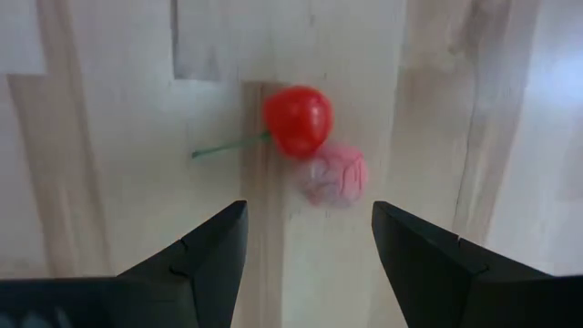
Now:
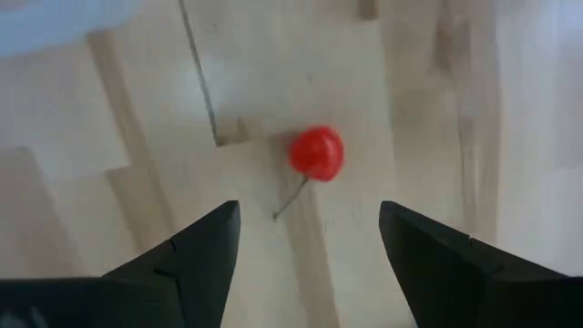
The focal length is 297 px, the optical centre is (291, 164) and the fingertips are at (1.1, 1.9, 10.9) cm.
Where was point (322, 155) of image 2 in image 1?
[304, 123]
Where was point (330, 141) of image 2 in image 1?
[317, 109]
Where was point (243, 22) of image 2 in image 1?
out of view
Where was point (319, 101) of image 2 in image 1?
[316, 54]
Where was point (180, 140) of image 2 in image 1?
[125, 59]
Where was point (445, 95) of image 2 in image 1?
[464, 82]
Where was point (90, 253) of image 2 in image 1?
out of view
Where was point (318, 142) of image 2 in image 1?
[303, 106]
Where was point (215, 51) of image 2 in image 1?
out of view
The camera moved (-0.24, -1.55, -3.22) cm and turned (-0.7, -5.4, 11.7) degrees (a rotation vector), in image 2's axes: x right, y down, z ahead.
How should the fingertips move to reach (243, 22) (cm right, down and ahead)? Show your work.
Match in image 1: out of view, so can't triangulate
Estimated depth ≈ 13.2 cm
Right of the camera = (x - centre x) × depth / focal length = (243 - 291) × 13.2 / 297 = -2.1 cm
Down from the camera = (y - centre y) × depth / focal length = (22 - 164) × 13.2 / 297 = -6.3 cm
From the fingertips = (right, down, depth) - fingertips = (-2.1, -6.3, 13.2) - (1.1, 1.9, 10.9) = (-3.2, -8.2, 2.3) cm
Is that point where the fingertips would close? no
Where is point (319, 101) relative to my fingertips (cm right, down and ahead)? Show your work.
Match in image 1: (316, 54)
Lens distortion: small
With the camera's turn undone = (316, 54) rotated by (0.7, 5.4, -11.7) degrees = (321, 43)
Parallax in y = 43 - 101 = -58 px
Pixels from centre = 43 - 164 = -121 px
Depth = (focal length × move down - pixels from centre × move ahead) / parallax = (297 × (-1.55) - (-121) × (-3.22)) / (-58) = (-460.35 - 389.62) / (-58) = -849.97 / (-58) = 14.7 cm
Right of the camera = (x - centre x) × depth / focal length = (319 - 291) × 14.7 / 297 = 1.4 cm
Down from the camera = (y - centre y) × depth / focal length = (101 - 164) × 14.7 / 297 = -3.1 cm
From the fingertips = (right, down, depth) - fingertips = (1.4, -3.1, 14.7) - (1.1, 1.9, 10.9) = (0.3, -5.0, 3.8) cm
Is that point where the fingertips would close? no
